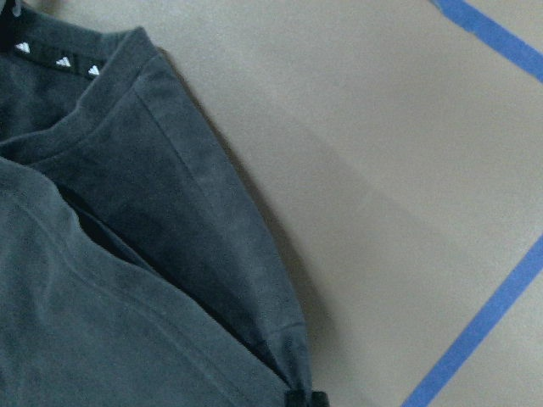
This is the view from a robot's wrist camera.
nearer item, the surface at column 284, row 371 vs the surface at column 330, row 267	surface at column 284, row 371
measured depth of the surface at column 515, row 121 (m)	0.178
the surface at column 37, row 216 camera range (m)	0.197
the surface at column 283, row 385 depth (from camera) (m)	0.160
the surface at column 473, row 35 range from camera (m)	0.178
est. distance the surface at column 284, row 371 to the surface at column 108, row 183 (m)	0.125
